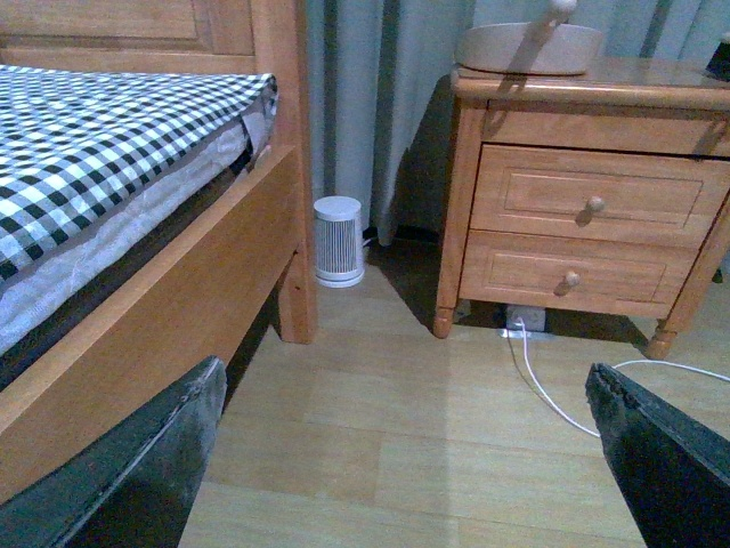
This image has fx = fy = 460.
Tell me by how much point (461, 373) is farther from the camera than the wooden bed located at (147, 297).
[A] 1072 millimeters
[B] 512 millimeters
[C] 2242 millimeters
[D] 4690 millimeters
B
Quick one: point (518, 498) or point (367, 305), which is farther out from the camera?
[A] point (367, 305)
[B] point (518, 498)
A
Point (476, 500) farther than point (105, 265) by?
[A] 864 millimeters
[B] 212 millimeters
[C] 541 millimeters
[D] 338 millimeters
D
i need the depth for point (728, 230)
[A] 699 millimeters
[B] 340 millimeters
A
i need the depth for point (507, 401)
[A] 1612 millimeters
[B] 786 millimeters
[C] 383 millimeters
B
